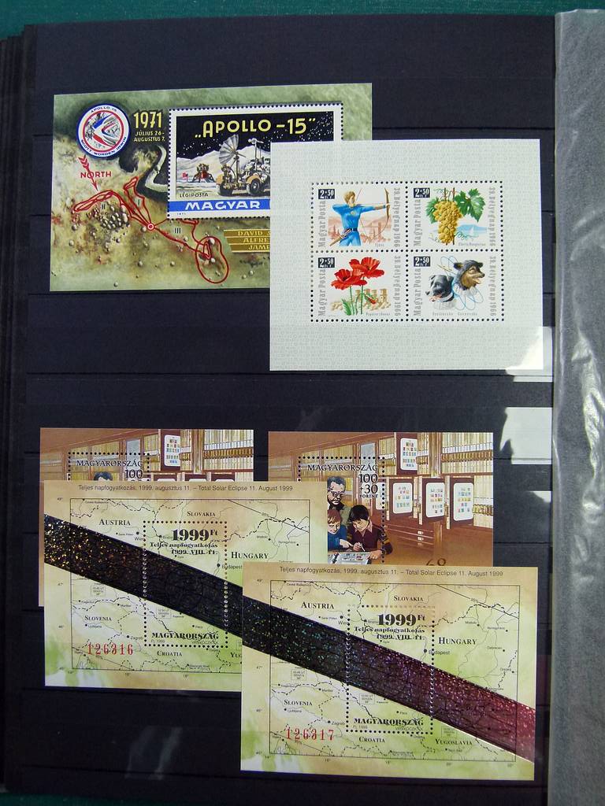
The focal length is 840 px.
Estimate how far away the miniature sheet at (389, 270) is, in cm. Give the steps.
Opposite edges: (269, 254), (542, 254)
Physical size ≈ 9.9 cm
Size in the image = 542 - 269 = 273 px
Depth = focal length × physical size / size in the image = 840 × 9.9 / 273 = 30.5 cm
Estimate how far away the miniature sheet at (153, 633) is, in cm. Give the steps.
Opposite edges: (43, 563), (326, 561)
Physical size ≈ 10.3 cm
Size in the image = √((326 - 43)² + (563 - 561)²) = 283 px
Depth = focal length × physical size / size in the image = 840 × 10.3 / 283 = 30.6 cm
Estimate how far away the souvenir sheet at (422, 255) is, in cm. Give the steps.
Opposite edges: (269, 255), (542, 255)
Physical size ≈ 9.8 cm
Size in the image = 542 - 269 = 273 px
Depth = focal length × physical size / size in the image = 840 × 9.8 / 273 = 30.2 cm
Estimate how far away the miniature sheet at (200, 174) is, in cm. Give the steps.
Opposite edges: (53, 142), (371, 138)
Physical size ≈ 11.7 cm
Size in the image = √((371 - 53)² + (142 - 138)²) = 318 px
Depth = focal length × physical size / size in the image = 840 × 11.7 / 318 = 30.9 cm
